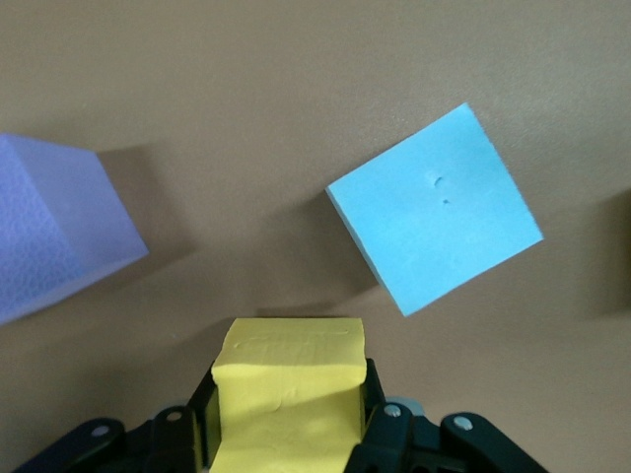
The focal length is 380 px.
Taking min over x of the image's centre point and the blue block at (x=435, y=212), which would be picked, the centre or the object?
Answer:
the centre
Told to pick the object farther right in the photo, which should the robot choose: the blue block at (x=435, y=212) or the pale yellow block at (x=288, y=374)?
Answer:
the blue block
